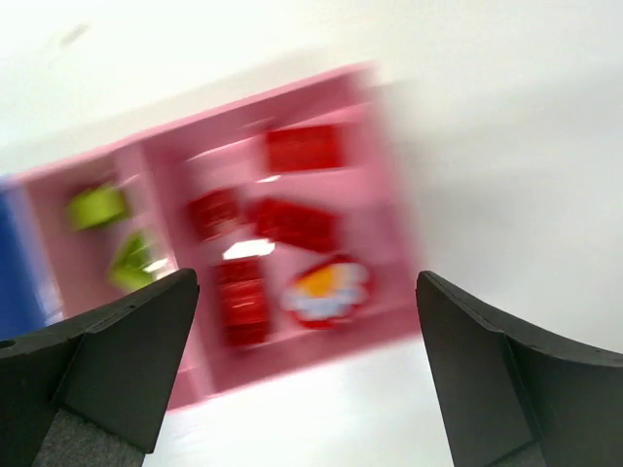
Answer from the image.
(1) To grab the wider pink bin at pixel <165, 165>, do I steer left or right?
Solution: Left
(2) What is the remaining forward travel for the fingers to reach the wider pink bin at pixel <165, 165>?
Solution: Around 14.2 centimetres
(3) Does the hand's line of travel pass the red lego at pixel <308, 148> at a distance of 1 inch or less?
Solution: Nope
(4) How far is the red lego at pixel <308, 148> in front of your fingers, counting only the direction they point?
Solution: Around 14.7 centimetres
